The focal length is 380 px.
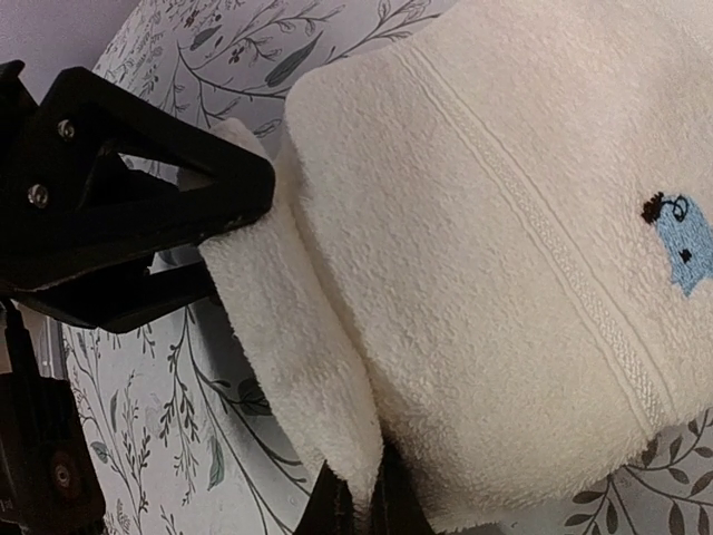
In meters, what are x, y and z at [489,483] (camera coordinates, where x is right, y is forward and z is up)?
(0.032, 0.078, -0.053)

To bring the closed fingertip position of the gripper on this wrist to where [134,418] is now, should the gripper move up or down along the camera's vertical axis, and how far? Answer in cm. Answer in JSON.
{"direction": "down", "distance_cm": 3.3}

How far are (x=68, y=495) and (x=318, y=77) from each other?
0.165m

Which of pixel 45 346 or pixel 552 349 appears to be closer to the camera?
pixel 552 349

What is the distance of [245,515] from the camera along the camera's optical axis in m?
0.124

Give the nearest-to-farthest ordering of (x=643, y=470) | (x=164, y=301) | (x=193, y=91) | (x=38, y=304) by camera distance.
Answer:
(x=643, y=470)
(x=38, y=304)
(x=164, y=301)
(x=193, y=91)

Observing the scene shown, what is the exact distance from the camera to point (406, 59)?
0.111 m

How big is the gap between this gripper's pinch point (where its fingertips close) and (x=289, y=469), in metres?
0.040

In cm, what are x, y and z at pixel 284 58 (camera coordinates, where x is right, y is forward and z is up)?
(-3.4, 15.7, 9.6)

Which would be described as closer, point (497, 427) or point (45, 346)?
point (497, 427)

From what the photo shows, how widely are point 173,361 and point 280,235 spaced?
3.77 inches

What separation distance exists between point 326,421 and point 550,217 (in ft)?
0.231

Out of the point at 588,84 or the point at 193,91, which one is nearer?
the point at 588,84

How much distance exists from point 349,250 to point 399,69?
6.1 centimetres

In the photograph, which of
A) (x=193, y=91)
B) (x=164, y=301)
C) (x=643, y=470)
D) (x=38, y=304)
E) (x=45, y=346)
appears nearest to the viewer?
(x=643, y=470)

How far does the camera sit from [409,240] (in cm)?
9.8

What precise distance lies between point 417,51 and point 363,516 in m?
0.130

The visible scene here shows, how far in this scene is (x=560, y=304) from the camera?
7.5 centimetres

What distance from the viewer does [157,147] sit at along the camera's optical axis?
9.2 centimetres

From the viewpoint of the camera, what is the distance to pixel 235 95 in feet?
0.561

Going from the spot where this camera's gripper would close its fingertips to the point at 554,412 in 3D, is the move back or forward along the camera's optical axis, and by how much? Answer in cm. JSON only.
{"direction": "back", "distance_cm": 2.1}

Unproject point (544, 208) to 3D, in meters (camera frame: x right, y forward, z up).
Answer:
(0.043, 0.080, 0.013)

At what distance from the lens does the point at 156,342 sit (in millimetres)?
170

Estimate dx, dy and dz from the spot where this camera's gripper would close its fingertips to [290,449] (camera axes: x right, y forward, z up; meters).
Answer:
(-0.025, 0.026, -0.011)

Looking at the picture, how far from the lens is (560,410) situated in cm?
7.1

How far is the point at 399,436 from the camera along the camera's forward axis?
0.089m
